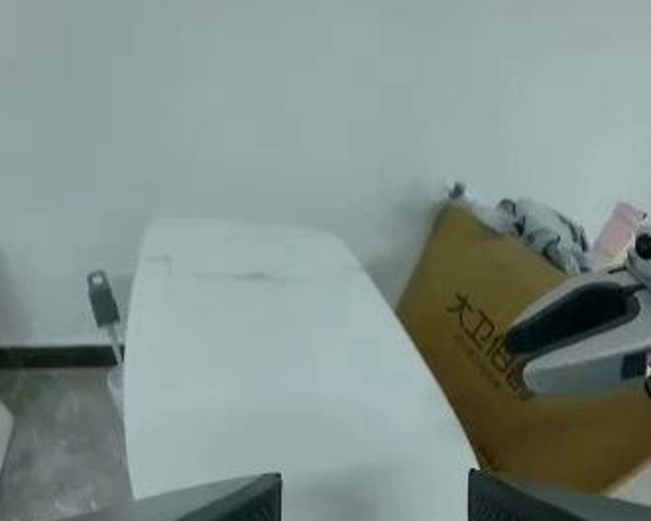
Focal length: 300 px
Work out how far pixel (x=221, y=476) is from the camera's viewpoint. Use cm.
21.1 cm.
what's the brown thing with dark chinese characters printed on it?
it looks like a cardboard box.
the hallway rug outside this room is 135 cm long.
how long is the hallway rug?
the hallway rug is 135 cm long.
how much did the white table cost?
i can't tell the price from a photo.
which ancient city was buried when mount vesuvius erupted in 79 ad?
pompeii
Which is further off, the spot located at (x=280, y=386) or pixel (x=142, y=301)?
Pixel (x=142, y=301).
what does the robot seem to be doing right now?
it's hard to say, but its open gripper is over an empty white surface, so it may be about to start a task there.
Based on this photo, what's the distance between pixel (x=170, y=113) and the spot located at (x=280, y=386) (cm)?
58.8 cm.
